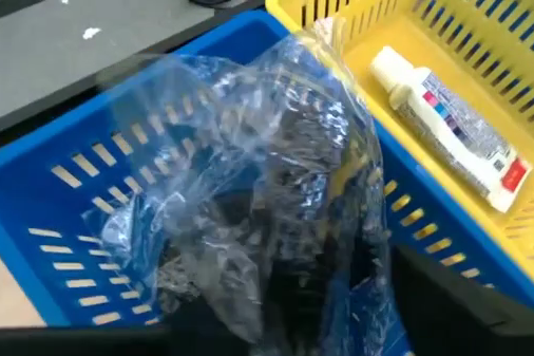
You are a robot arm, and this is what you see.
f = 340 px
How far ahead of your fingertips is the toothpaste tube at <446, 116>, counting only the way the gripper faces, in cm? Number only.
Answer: 7.8
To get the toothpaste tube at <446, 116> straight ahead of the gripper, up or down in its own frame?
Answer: up
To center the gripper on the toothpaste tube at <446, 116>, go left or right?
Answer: right
